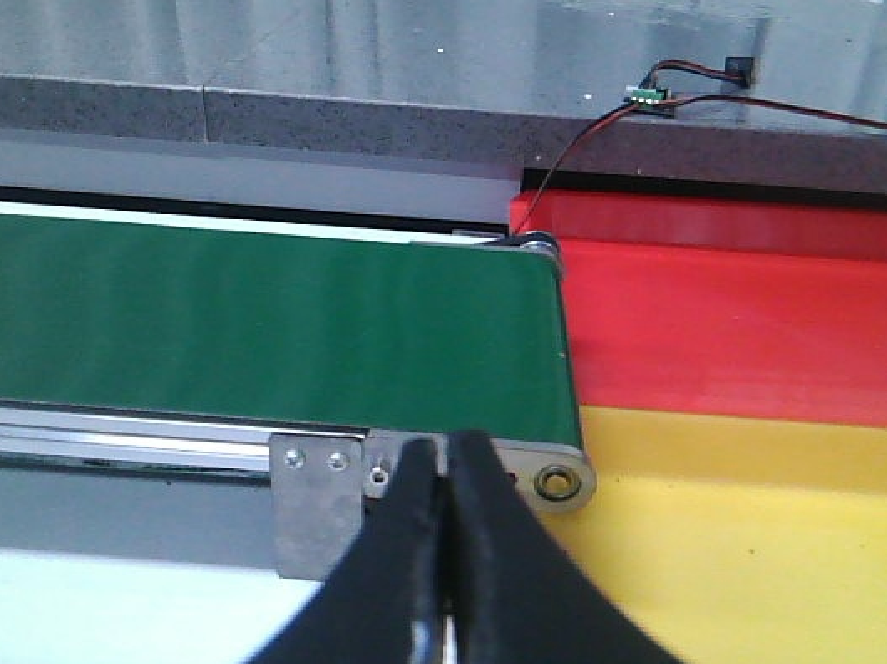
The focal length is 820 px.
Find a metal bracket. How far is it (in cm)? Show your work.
Pixel: (315, 469)
Edge pixels: (273, 506), (362, 506)
Span in pixels = 362 − 273 = 89 px
Actual span ≈ 3.2 cm
Depth = focal length × actual span / span in pixels = 820 × 3.2 / 89 = 29.5 cm
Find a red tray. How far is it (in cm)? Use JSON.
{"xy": [713, 306], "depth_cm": 51.3}
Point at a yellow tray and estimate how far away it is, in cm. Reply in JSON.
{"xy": [799, 557], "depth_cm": 33.5}
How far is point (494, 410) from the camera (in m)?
0.302
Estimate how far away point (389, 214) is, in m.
0.605
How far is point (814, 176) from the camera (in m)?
0.548
